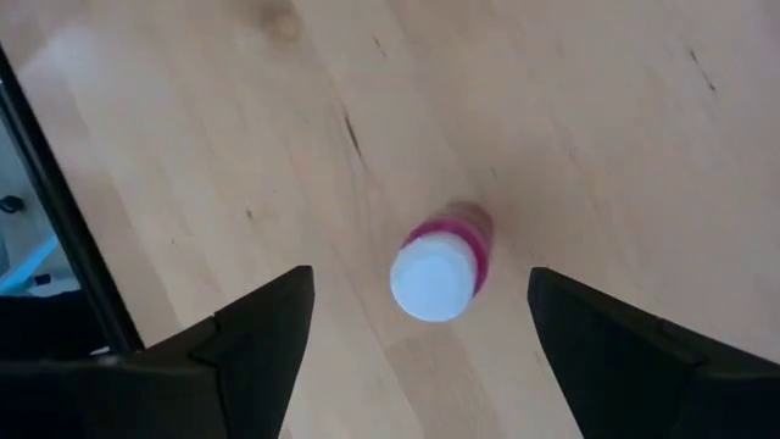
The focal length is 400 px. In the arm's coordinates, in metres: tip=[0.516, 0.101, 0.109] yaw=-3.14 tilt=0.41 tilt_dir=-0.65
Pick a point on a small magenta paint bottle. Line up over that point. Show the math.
Small magenta paint bottle: at (443, 260)
Where the gripper would land: (438, 271)
Gap right in the picture ≈ 0.001 m
Gap up in the picture ≈ 0.004 m
Picture right, in the arm's axes = (cos(yaw), sin(yaw)) = (cos(-3.14), sin(-3.14)) = (-1.000, -0.002)
Picture up, in the arm's axes = (-sin(yaw), cos(yaw)) = (0.002, -1.000)
Move = gap right * picture right + gap up * picture up = 0.001 * (-1.000, -0.002) + 0.004 * (0.002, -1.000) = (-0.001, -0.004) m
Goal = tip + move = (0.516, 0.101) + (-0.001, -0.004) = (0.515, 0.097) m
Length of the move = sqrt((-0.001)^2 + (-0.004)^2) = 0.004 m
Lined up before the move (within 0.02 m)? 0.004 < 0.02, so yes
